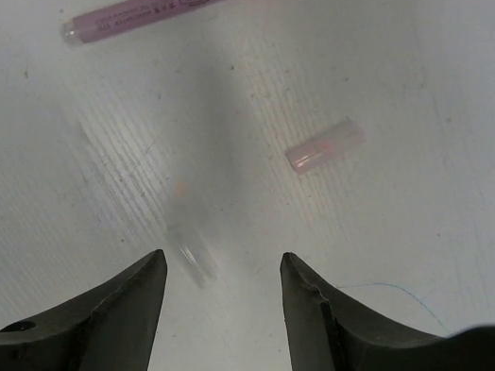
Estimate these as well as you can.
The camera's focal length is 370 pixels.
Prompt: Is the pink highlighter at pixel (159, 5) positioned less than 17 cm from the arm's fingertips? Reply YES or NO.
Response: YES.

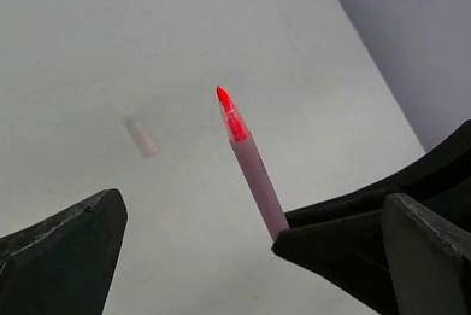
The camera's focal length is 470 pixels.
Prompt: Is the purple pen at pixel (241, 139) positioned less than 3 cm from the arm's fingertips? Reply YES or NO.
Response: NO.

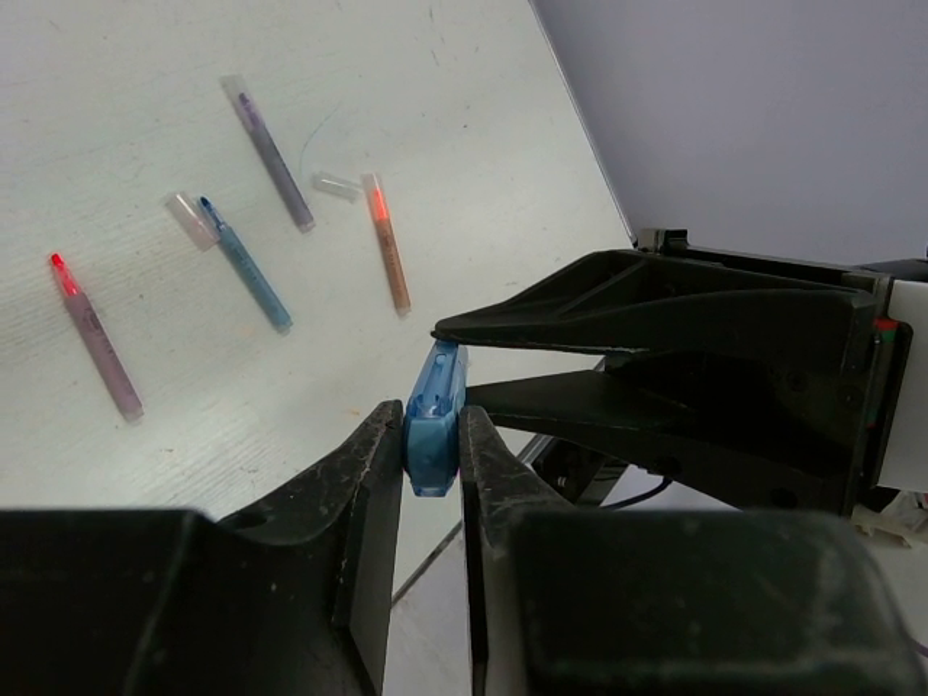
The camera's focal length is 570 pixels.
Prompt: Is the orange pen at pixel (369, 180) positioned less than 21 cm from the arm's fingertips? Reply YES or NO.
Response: NO.

